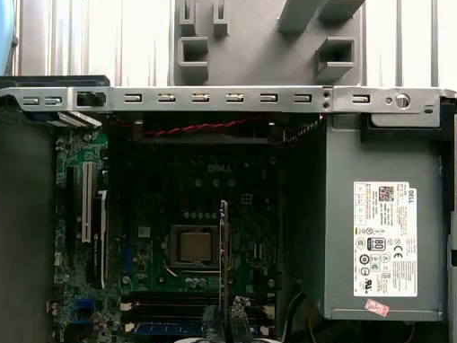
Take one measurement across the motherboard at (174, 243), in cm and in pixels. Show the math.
Physical size ≈ 24.1 cm
Opposite edges: (56, 240), (278, 247)
Size in pixels = sqrt((278 - 56)^2 + (247 - 240)^2) = 222 px
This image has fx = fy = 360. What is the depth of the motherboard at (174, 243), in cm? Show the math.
Distance = focal length * physical size / size in pixels = 360 * 24.1 / 222 = 39.1 cm
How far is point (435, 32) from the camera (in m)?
0.39
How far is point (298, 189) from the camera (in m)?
0.33
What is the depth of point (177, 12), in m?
0.40
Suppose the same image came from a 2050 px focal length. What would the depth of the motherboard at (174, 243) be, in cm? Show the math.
Distance = focal length * physical size / size in pixels = 2050 * 24.1 / 222 = 222.5 cm
